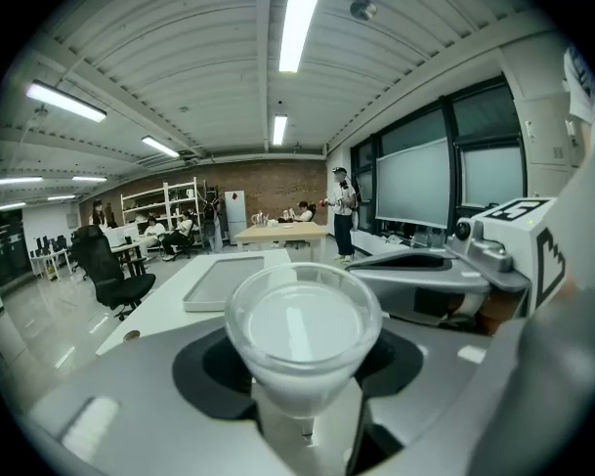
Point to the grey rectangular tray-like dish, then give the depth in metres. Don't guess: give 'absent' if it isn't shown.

x=229, y=281, 0.49 m

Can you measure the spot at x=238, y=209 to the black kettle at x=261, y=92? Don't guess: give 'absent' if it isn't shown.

absent

